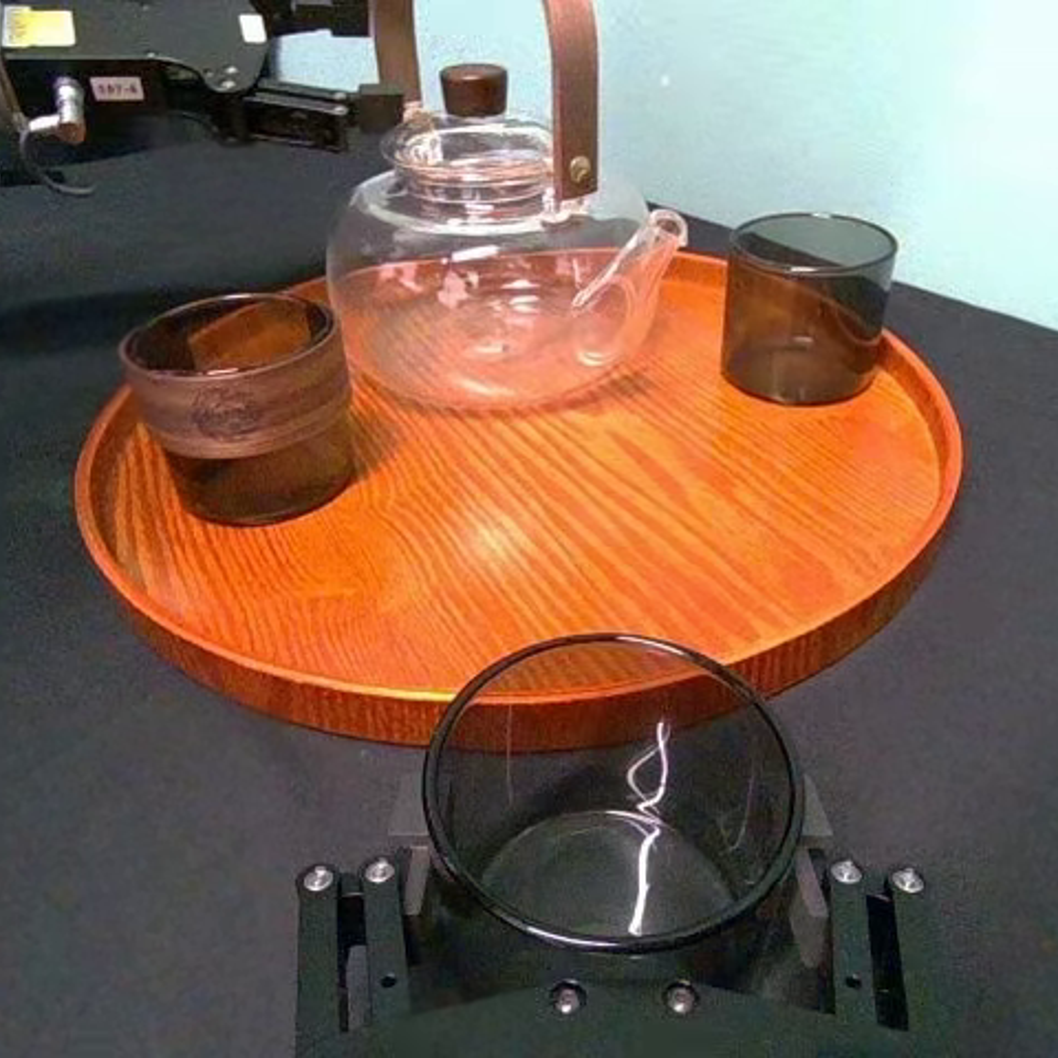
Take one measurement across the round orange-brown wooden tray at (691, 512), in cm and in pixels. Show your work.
Physical size ≈ 28.9 cm
Opposite edges: (132, 618), (954, 417)
Apparent size = sqrt((954 - 132)^2 + (618 - 417)^2) = 846 px
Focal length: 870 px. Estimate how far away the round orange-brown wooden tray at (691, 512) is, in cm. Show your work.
Distance = focal length * physical size / apparent size = 870 * 28.9 / 846 = 29.7 cm
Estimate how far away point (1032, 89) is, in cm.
41.1
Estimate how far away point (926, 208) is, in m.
0.473
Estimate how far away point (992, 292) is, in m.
0.464
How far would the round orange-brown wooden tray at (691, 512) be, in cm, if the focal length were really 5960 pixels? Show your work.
Distance = focal length * physical size / apparent size = 5960 * 28.9 / 846 = 203.6 cm
